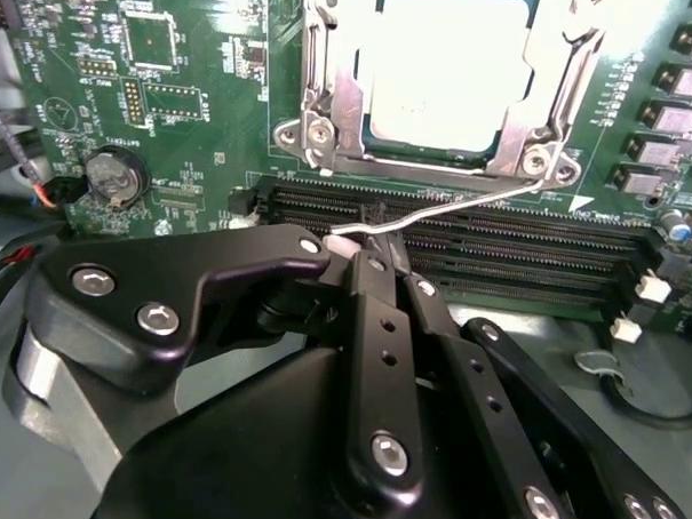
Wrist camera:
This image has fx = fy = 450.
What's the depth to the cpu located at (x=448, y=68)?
129mm
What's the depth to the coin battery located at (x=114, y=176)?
167mm
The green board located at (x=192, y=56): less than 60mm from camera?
no
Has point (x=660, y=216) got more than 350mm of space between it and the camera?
no
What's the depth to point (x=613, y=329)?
166mm
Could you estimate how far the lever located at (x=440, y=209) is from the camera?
161mm
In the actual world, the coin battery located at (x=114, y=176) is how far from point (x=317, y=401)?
135mm
